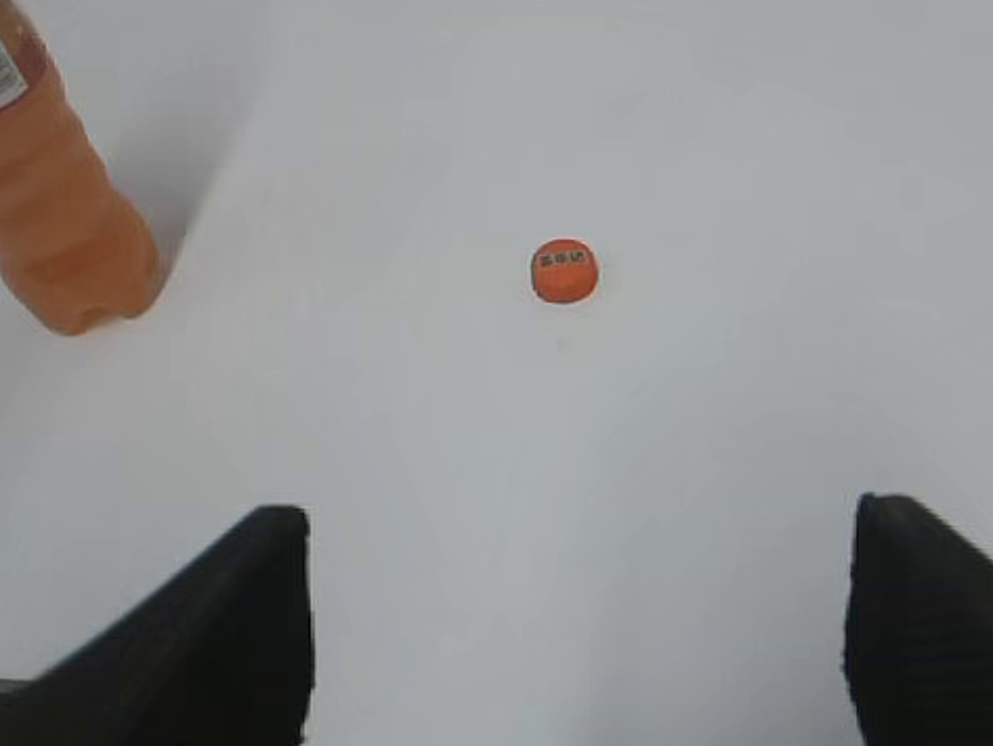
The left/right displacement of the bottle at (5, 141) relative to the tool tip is 21 cm left.
